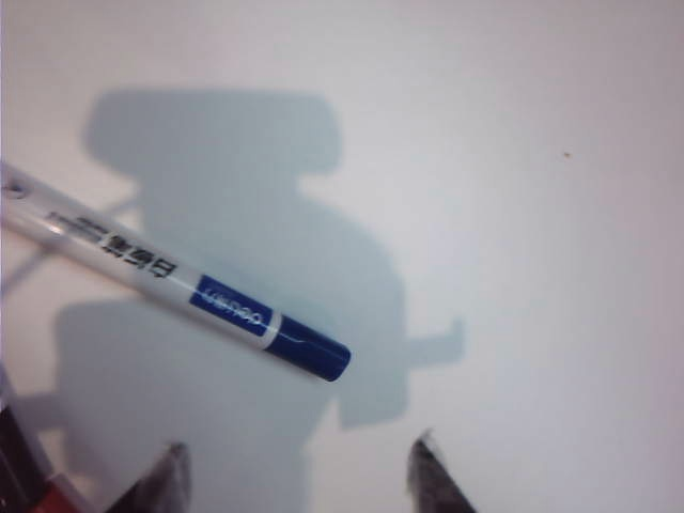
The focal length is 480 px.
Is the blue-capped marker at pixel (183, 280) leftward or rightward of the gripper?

I'd say left.

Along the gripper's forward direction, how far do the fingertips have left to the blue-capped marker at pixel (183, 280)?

2.7 inches.

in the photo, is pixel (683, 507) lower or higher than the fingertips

Pixel (683, 507) is lower in the photo.

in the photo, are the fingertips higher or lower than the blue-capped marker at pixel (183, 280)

The fingertips are lower in the photo.

